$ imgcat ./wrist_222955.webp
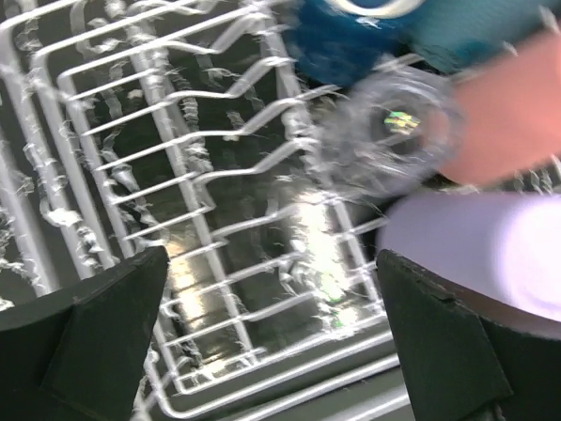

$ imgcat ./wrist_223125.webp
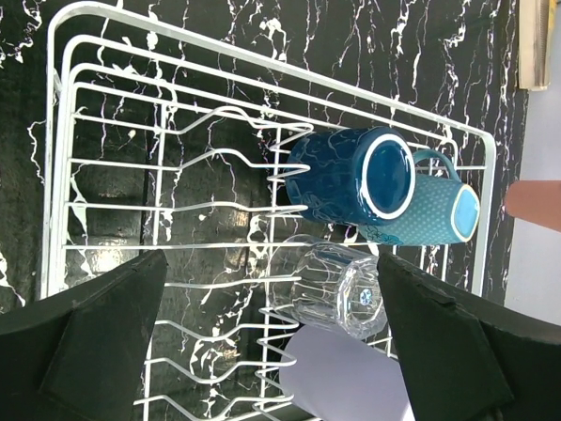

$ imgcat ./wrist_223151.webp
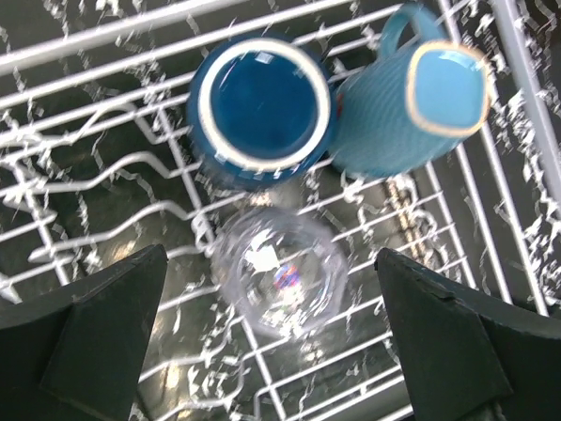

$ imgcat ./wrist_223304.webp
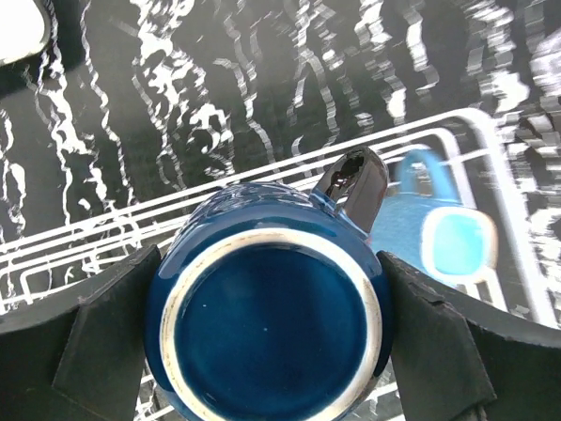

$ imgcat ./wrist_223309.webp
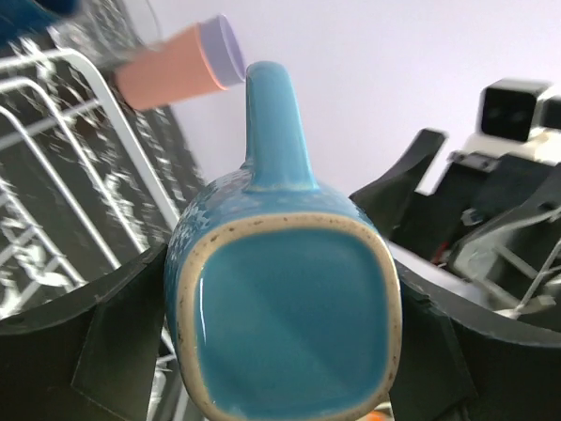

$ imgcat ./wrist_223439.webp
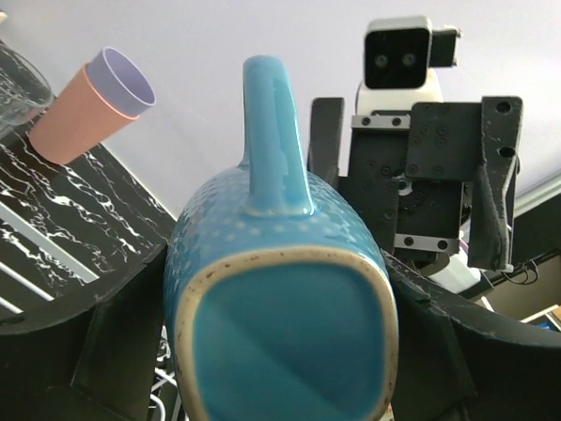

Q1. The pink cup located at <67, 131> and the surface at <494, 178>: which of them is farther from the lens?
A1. the pink cup located at <67, 131>

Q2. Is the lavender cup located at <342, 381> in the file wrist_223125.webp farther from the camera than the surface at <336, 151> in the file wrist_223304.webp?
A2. no

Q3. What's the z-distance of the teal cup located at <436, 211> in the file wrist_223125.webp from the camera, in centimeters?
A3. ~33.9 cm

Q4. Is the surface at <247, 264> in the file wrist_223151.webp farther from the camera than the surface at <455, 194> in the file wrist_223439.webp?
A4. no

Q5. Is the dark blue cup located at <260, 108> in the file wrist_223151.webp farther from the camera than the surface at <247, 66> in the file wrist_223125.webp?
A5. no

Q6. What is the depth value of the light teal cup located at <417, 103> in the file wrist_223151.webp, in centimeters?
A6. ~19.2 cm

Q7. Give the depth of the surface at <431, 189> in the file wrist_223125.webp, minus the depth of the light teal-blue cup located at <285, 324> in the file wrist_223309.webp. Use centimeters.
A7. 27.2 cm

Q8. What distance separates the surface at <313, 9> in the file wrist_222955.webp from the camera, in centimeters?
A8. ~22.9 cm

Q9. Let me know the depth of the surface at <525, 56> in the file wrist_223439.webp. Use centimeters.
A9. ~64.8 cm

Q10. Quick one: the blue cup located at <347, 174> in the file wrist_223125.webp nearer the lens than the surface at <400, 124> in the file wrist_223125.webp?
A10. yes

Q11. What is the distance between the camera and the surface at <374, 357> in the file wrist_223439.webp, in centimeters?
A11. ~8.4 cm

